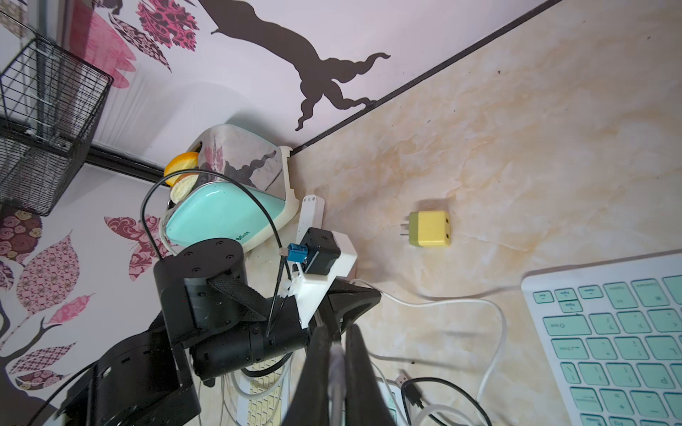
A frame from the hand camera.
Prompt: If the yellow charger stays put, does the wireless keyboard seen at (605, 311) need a nudge closer to the camera or farther from the camera to meet it?
Response: farther

Prompt: To get to the wireless keyboard seen at (605, 311) in this view, which way must the yellow charger slide, left or right?
Response: right

Prompt: Is the yellow charger broader than 2 centimetres? Answer yes or no.
Response: yes

